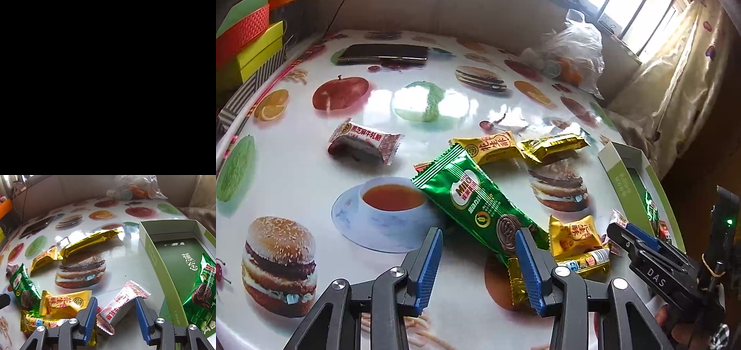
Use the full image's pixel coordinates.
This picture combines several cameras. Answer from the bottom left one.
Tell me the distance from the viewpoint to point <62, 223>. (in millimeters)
333
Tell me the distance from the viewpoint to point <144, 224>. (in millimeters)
194
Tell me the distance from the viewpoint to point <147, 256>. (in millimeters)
182
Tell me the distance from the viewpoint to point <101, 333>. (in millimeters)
114
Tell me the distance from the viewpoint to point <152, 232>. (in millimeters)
206
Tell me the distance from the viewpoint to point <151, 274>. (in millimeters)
157
